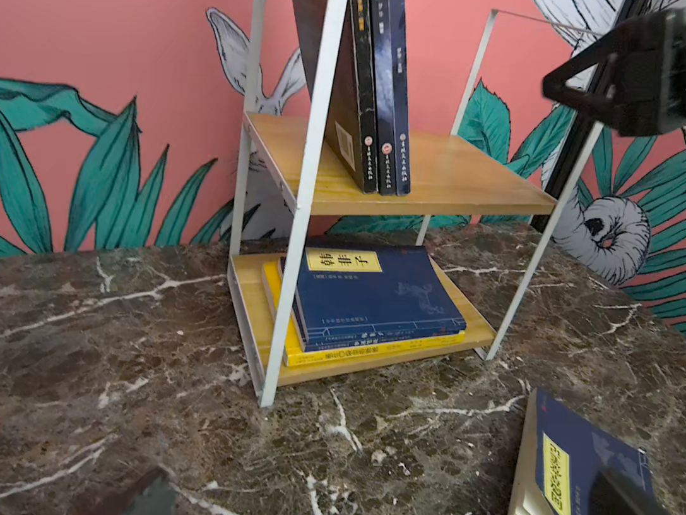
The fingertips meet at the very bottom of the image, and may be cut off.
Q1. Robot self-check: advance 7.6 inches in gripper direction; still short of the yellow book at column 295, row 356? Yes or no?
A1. yes

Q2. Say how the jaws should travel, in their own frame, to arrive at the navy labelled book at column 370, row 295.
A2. Using the gripper's own axes, the move from the fingertips to the navy labelled book at column 370, row 295 is 0.1 inches to the left, 6.7 inches down and 13.4 inches forward.

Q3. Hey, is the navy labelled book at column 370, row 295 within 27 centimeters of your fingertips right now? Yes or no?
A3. no

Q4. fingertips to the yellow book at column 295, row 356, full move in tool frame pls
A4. In the end effector's frame, the offset from the fingertips to the yellow book at column 295, row 356 is 2.9 inches to the left, 7.2 inches down and 10.3 inches forward.

